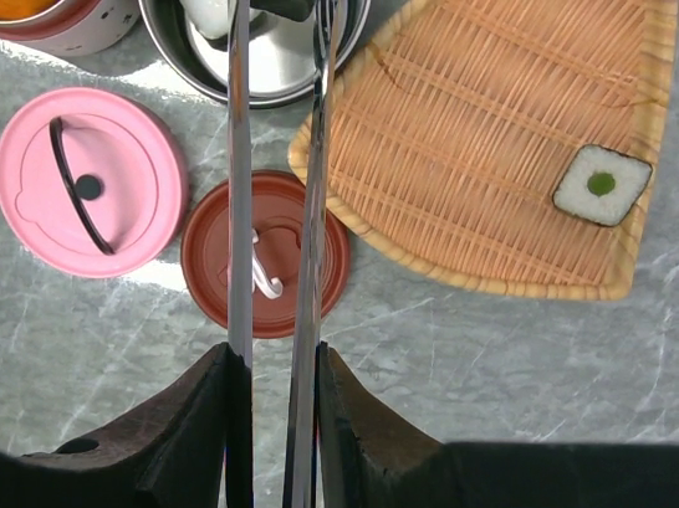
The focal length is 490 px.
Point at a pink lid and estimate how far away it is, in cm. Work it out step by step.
Position in the image: (124, 160)
Endpoints: (1, 138), (177, 226)
Apparent span = sqrt((177 - 1)^2 + (226 - 138)^2) = 197 px
True span ≈ 12.2 cm
Depth = focal length * true span / apparent span = 490 * 12.2 / 197 = 30.3 cm
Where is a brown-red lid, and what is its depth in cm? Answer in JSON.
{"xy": [279, 193], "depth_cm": 31.7}
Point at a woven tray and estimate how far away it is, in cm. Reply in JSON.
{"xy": [468, 108], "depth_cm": 30.8}
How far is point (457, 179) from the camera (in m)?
0.32
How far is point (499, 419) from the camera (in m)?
0.38
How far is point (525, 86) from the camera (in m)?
0.30
